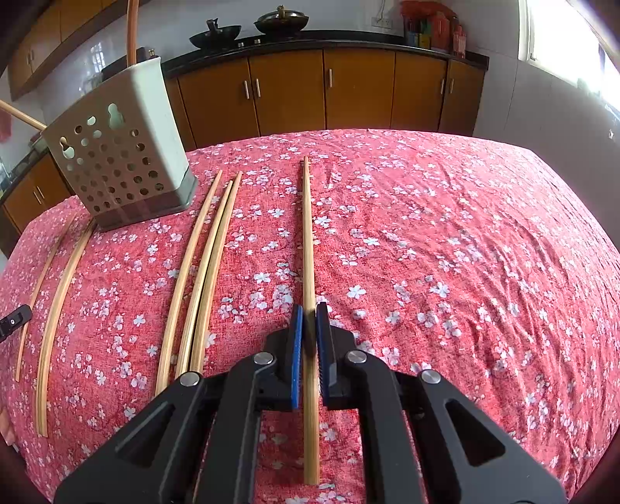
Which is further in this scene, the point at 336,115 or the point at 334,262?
the point at 336,115

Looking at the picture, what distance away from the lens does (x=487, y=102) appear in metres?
1.07

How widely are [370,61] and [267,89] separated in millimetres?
577

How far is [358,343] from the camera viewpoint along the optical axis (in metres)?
0.12

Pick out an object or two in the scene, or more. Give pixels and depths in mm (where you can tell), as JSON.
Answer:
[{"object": "window", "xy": [561, 39]}, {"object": "dark countertop", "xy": [348, 37]}, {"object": "red tablecloth", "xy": [445, 232], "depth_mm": 168}]

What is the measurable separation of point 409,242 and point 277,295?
9.9cm

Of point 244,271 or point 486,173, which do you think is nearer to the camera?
point 244,271

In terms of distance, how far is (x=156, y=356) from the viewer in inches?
4.44

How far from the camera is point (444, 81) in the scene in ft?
3.40

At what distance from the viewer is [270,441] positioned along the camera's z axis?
0.09 meters

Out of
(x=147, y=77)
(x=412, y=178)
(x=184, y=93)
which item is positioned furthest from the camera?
(x=184, y=93)

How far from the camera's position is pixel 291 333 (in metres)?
0.09

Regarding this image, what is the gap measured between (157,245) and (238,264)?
84 millimetres

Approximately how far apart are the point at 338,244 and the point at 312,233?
0.065 feet

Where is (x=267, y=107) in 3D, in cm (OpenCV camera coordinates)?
(-22.1, -76.7, 109.5)

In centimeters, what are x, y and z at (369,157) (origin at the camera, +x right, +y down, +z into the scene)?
(6.7, -10.3, 24.4)

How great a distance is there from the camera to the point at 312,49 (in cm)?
88.1

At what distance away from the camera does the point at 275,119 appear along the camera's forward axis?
3.810 feet
